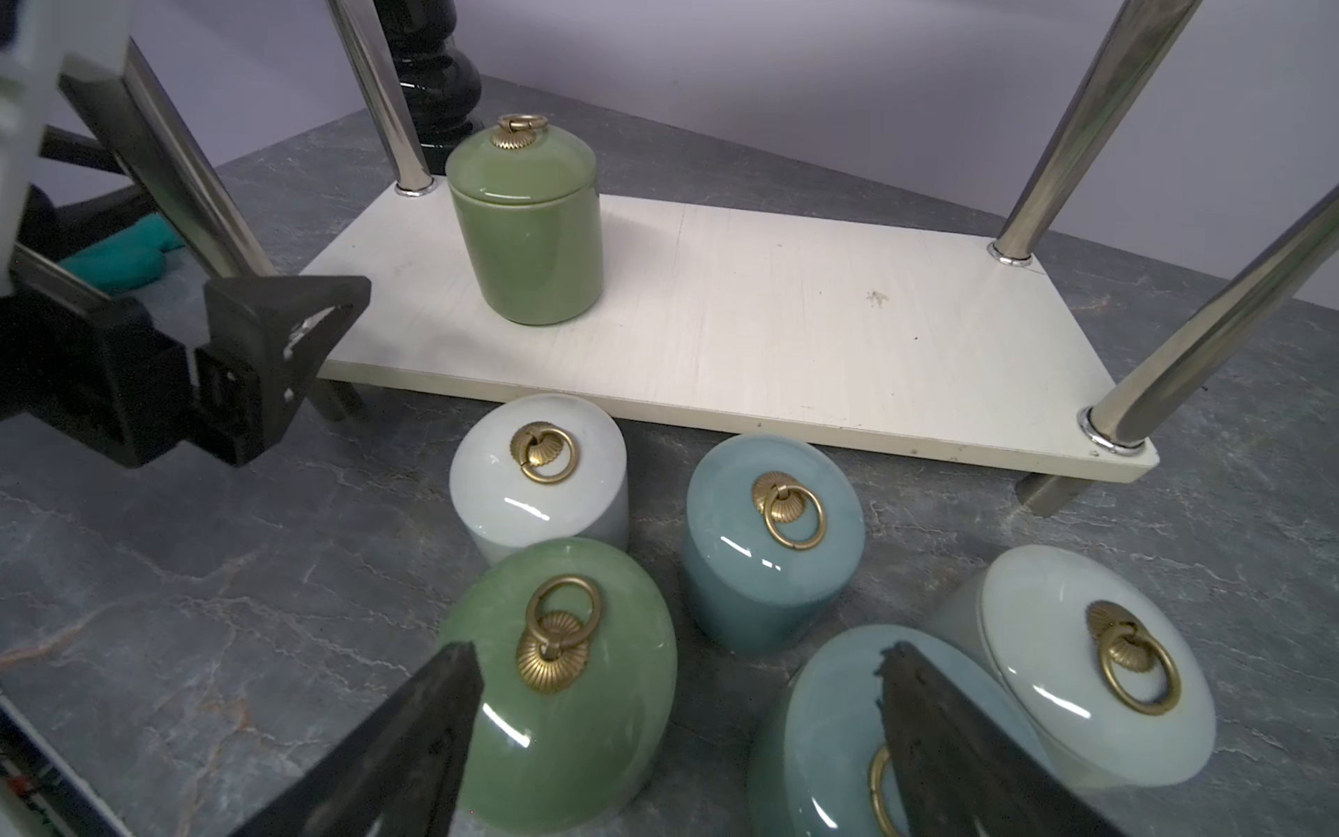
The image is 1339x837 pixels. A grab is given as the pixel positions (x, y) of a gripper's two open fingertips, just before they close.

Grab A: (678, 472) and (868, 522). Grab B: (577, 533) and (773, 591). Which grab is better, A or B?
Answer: A

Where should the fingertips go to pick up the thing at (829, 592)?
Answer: [[677, 482], [868, 582]]

